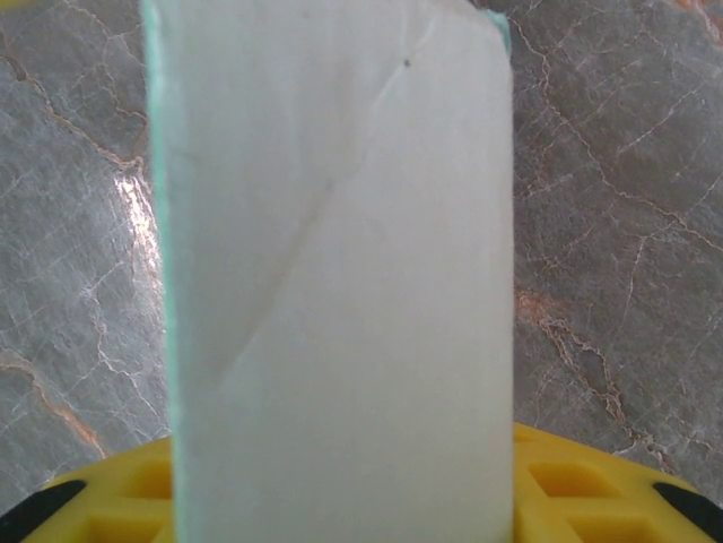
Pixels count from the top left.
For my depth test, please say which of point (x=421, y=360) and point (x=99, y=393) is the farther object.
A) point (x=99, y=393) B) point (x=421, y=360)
A
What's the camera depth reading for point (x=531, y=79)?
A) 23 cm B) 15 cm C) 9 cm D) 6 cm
B
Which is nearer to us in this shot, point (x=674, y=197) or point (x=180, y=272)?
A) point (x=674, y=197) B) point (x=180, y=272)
B
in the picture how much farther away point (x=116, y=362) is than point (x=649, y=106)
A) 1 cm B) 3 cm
B
